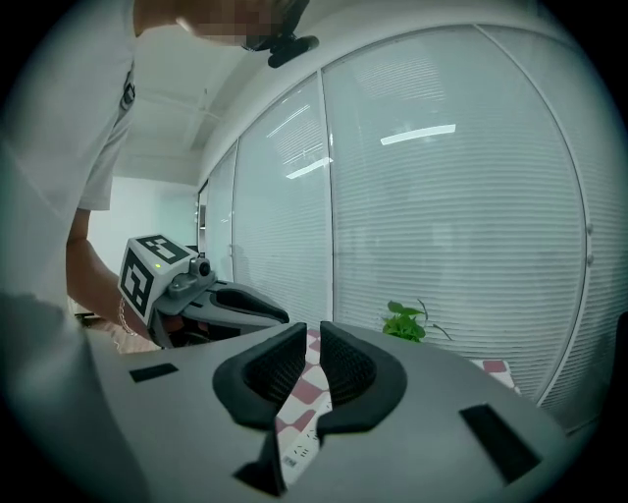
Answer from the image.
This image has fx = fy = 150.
As for the surface at column 254, row 185 and the surface at column 419, row 279, the farther away is the surface at column 254, row 185.
The surface at column 331, row 186 and the surface at column 261, row 216 differ in depth, and the closer of them is the surface at column 331, row 186.
Comparing the surface at column 211, row 182 and the surface at column 302, row 295, the smaller distance from the camera belongs to the surface at column 302, row 295.
The picture puts the surface at column 196, row 129 at a depth of 1.730 m.
The actual distance between the surface at column 331, row 186 and the surface at column 196, row 129 is close to 2.947 m.
